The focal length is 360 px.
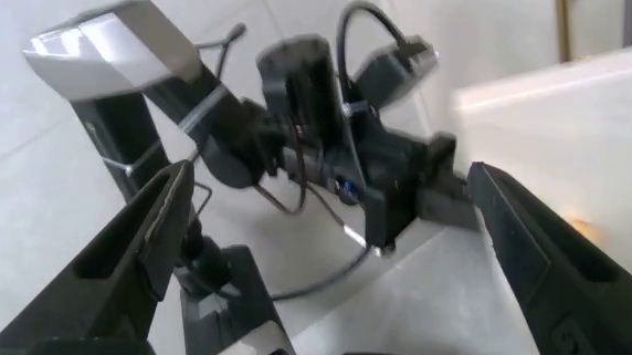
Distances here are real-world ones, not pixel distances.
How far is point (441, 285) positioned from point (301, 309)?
0.377m

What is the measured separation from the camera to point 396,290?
98.1 centimetres

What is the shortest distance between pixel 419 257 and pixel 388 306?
0.169 meters

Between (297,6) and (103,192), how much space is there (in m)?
0.516

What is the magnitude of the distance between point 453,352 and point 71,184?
867 millimetres

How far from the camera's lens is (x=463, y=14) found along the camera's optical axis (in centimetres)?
50.0

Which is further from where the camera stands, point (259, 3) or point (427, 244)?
point (427, 244)

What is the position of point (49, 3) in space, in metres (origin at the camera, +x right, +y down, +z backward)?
(-0.418, -0.272, -0.552)

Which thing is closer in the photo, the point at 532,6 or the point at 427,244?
the point at 532,6

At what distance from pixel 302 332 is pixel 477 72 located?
2.690ft

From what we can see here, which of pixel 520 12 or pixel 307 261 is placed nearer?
pixel 520 12

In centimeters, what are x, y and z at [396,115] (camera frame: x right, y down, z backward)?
(18.2, -14.2, -83.4)

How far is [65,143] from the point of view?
64.1 cm

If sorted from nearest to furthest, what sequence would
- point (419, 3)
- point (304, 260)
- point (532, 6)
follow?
point (532, 6) → point (419, 3) → point (304, 260)

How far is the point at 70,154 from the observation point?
652 mm

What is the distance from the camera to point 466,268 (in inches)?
36.70

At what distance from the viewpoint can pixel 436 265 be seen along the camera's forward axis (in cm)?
97.9

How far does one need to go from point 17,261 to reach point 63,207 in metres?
0.153

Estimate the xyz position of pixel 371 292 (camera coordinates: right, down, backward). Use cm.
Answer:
(15.5, 32.2, -101.3)

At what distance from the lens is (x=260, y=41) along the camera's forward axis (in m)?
0.656

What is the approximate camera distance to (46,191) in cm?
66.5

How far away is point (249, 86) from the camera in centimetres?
68.4

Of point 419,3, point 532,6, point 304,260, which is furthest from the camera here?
point 304,260
